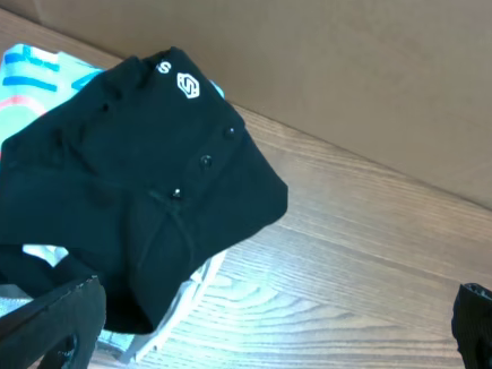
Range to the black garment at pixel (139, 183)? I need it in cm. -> Approx. 29.4 cm.
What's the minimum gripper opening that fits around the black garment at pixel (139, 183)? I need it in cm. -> Approx. 23.9 cm.
